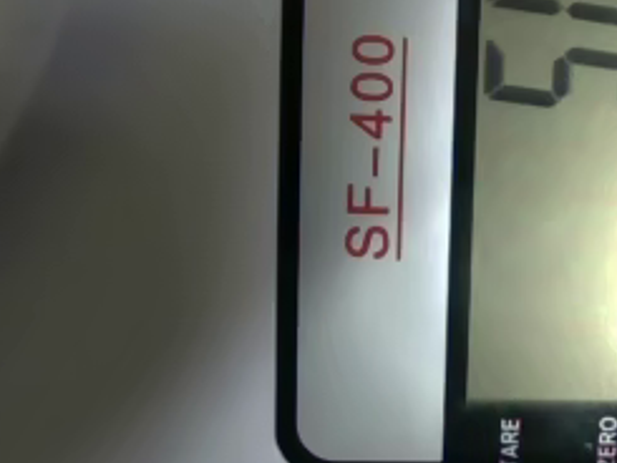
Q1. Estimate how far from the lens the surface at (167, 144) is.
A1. about 91 mm

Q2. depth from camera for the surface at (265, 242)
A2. about 90 mm

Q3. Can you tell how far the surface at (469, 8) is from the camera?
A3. about 85 mm

